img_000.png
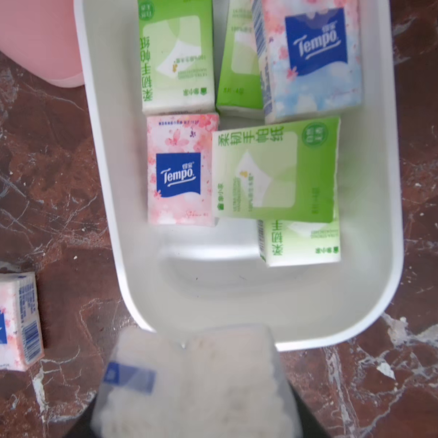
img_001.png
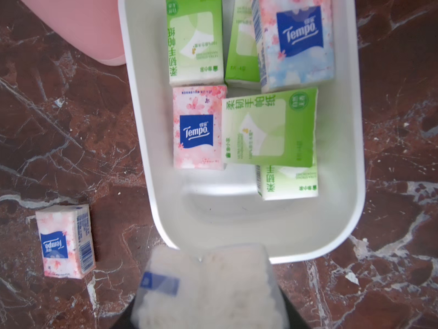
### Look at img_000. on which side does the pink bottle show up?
left

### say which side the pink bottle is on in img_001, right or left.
left

